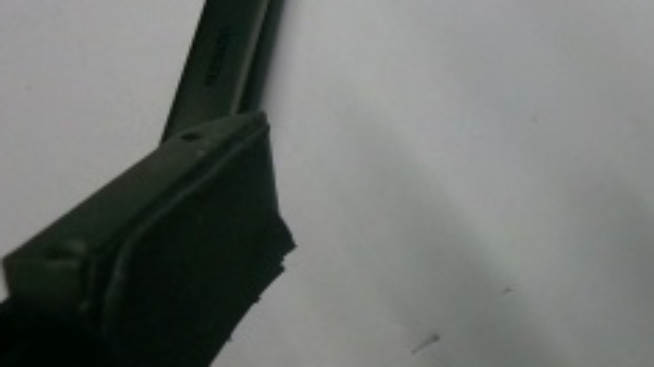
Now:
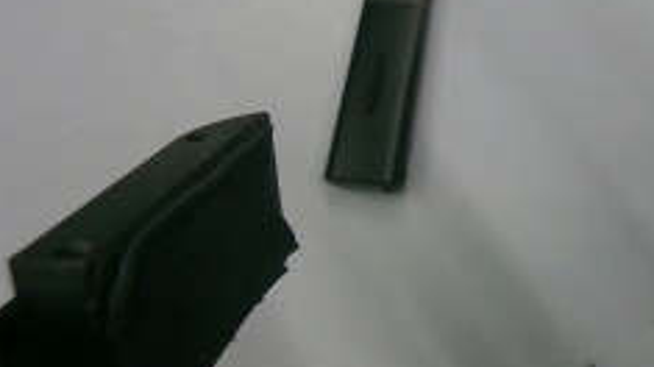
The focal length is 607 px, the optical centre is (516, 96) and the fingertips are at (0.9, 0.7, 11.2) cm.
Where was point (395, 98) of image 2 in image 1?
[238, 69]
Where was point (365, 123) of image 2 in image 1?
[203, 95]
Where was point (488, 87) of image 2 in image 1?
[342, 60]
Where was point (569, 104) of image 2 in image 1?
[425, 75]
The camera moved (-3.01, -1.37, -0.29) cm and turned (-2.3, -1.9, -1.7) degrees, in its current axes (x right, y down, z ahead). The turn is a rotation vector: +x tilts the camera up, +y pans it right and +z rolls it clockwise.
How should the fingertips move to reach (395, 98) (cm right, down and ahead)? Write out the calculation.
Same point in image 1: (238, 69)
Lens distortion: small
Without the rotation = (238, 69) rotated by (2.3, 1.9, 1.7) degrees = (263, 37)
Shift in x = 263 - 395 = -132 px
Pixels from centre = 263 - 516 = -253 px
Depth = (focal length × move right - pixels from centre × move ahead) / shift = (607 × (-3.01) - (-253) × (-0.29)) / (-132) = (-1827.07 - 73.37) / (-132) = -1900.44 / (-132) = 14.4 cm
Right of the camera = (x - centre x) × depth / focal length = (395 - 516) × 14.4 / 607 = -2.9 cm
Down from the camera = (y - centre y) × depth / focal length = (98 - 96) × 14.4 / 607 = 0.0 cm
From the fingertips = (right, down, depth) - fingertips = (-2.9, 0.0, 14.4) - (0.9, 0.7, 11.2) = (-3.8, -0.7, 3.2) cm
Between the fingers? no
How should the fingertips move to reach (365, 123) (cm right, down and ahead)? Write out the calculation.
Same point in image 1: (203, 95)
Lens distortion: small
Without the rotation = (203, 95) rotated by (2.3, 1.9, 1.7) degrees = (228, 62)
Shift in x = 228 - 365 = -137 px
Pixels from centre = 228 - 516 = -288 px
Depth = (focal length × move right - pixels from centre × move ahead) / shift = (607 × (-3.01) - (-288) × (-0.29)) / (-137) = (-1827.07 - 83.52) / (-137) = -1910.59 / (-137) = 13.9 cm
Right of the camera = (x - centre x) × depth / focal length = (365 - 516) × 13.9 / 607 = -3.5 cm
Down from the camera = (y - centre y) × depth / focal length = (123 - 96) × 13.9 / 607 = 0.6 cm
From the fingertips = (right, down, depth) - fingertips = (-3.5, 0.6, 13.9) - (0.9, 0.7, 11.2) = (-4.4, -0.1, 2.7) cm
Between the fingers? no
